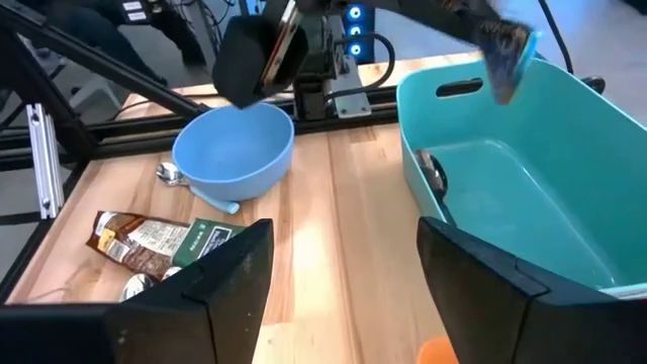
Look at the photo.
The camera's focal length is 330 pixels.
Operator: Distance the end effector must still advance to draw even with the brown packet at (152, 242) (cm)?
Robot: 23 cm
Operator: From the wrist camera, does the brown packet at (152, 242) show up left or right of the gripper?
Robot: left
